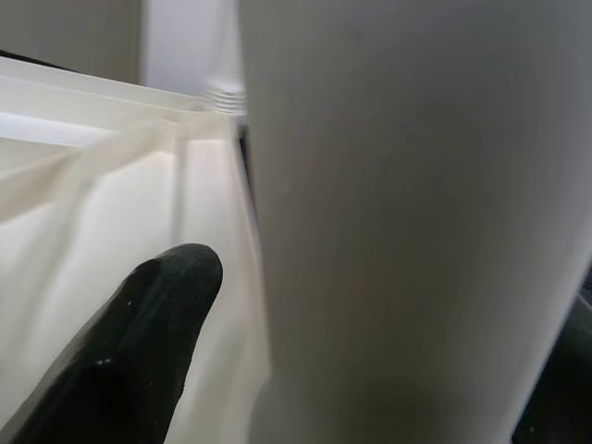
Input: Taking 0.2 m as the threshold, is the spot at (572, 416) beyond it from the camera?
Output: No.
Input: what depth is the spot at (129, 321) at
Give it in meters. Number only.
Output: 0.061
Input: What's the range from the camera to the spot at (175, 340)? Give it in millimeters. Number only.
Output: 69
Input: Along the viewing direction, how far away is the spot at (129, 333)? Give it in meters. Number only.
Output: 0.059
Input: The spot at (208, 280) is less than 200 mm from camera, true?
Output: Yes.
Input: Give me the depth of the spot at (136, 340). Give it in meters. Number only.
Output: 0.059
